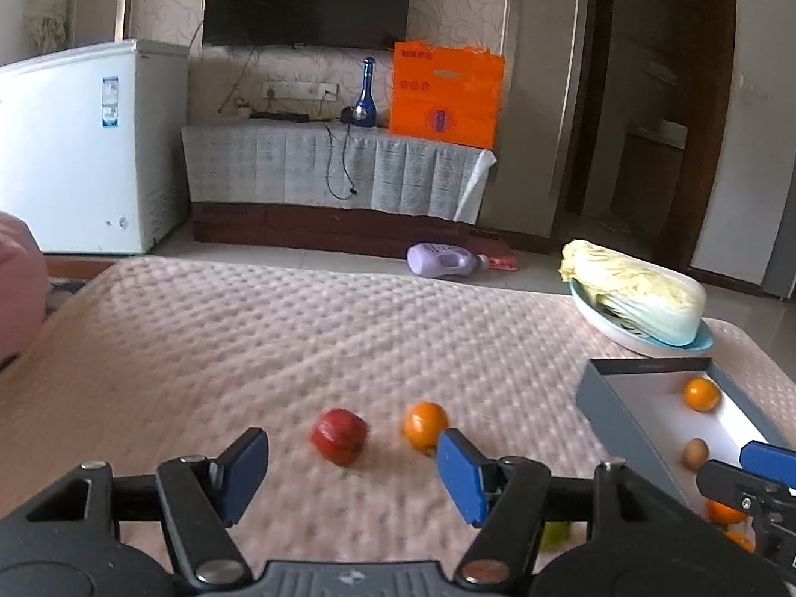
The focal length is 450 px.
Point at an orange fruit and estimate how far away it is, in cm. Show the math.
Location: (426, 418)
Edges: (411, 444), (437, 404)
Apparent size = √((437 - 411)² + (444 - 404)²) = 48 px
True size ≈ 3.1 cm
Distance from the camera = focal length · true size / apparent size = 450 · 3.1 / 48 = 29.1 cm
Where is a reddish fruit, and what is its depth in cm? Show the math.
Location: (340, 434)
Edges: (316, 420), (361, 450)
Apparent size = √((361 - 316)² + (450 - 420)²) = 54 px
True size ≈ 3.4 cm
Distance from the camera = focal length · true size / apparent size = 450 · 3.4 / 54 = 28.3 cm
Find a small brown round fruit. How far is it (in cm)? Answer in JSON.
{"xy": [697, 451], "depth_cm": 26.6}
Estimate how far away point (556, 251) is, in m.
2.22
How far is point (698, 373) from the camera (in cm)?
35.6
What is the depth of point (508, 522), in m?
0.07
